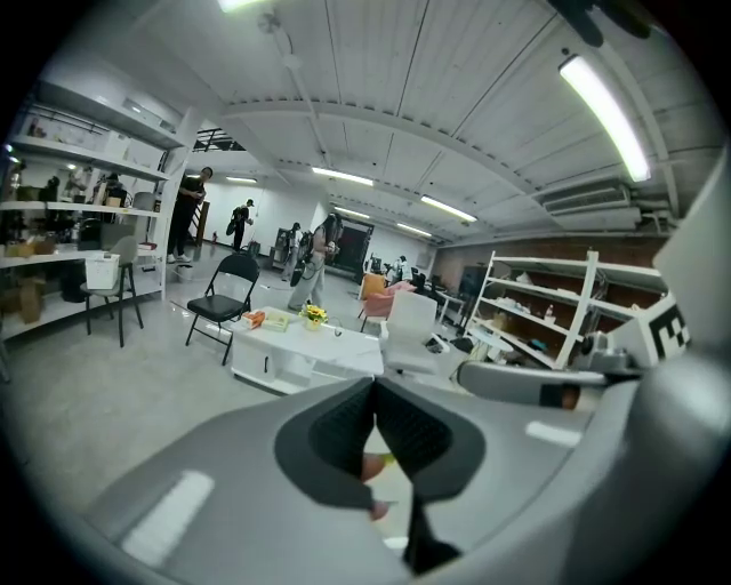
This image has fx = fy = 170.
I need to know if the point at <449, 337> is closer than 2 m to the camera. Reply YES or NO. NO.
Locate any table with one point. <307, 352>
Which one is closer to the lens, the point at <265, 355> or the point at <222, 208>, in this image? The point at <265, 355>.
